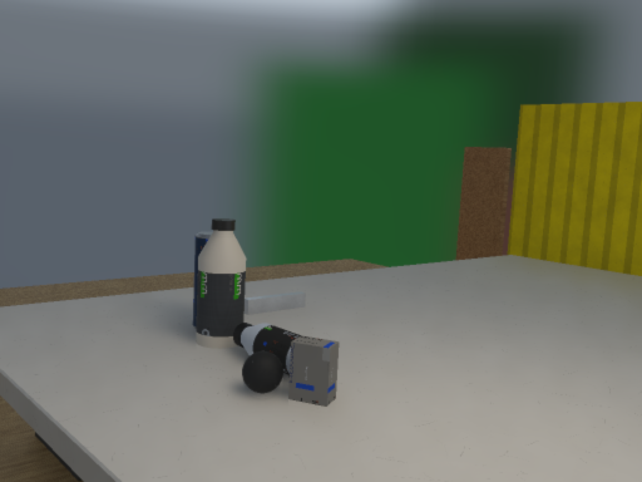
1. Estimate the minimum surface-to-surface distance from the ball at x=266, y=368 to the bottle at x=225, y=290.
14cm
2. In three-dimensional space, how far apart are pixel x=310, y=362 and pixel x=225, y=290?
21cm
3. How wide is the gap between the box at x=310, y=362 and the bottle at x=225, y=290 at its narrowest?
17cm
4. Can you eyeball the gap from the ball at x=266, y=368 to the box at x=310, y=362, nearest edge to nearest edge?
1cm
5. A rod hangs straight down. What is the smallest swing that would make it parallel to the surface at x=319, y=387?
0 degrees
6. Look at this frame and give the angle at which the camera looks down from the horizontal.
7 degrees
